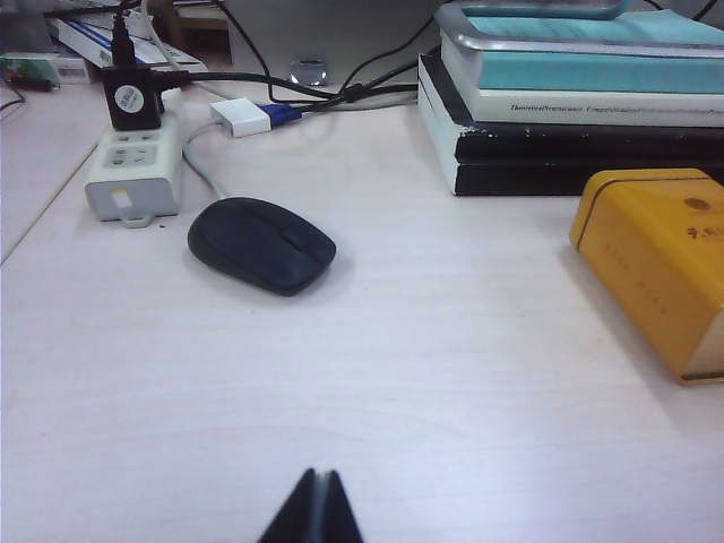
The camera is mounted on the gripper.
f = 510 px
Relative to the camera, the point at 39,519 sits at a depth of 8 inches.
Looking at the white power strip at 137,170 and the point at 623,112, the one further back is the point at 623,112.
Checking the point at 186,390 against the point at 621,502, the one with less depth is the point at 621,502.
